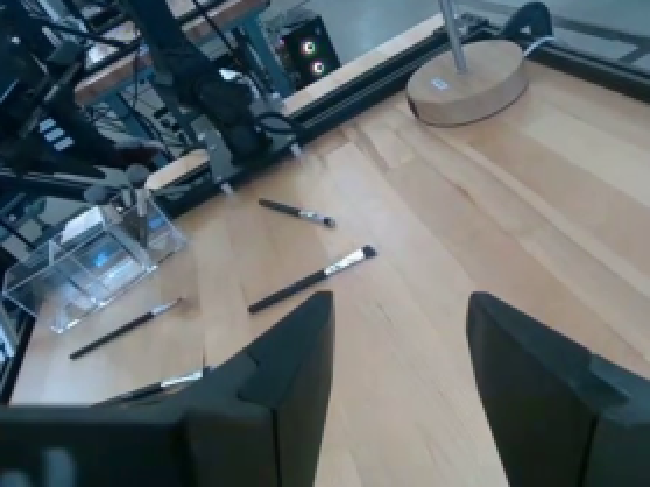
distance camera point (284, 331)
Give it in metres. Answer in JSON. {"value_m": 0.082}
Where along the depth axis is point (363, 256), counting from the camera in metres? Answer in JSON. {"value_m": 0.439}
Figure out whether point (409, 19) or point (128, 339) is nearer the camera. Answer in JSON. {"value": "point (128, 339)"}
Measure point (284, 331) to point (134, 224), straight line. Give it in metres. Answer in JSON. {"value_m": 0.533}
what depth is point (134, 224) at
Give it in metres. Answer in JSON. {"value_m": 0.567}
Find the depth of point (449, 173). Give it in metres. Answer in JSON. {"value_m": 0.473}
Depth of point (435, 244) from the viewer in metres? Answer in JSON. {"value_m": 0.408}
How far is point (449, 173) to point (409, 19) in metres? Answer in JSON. {"value_m": 3.230}
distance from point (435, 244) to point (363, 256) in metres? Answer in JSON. {"value_m": 0.070}
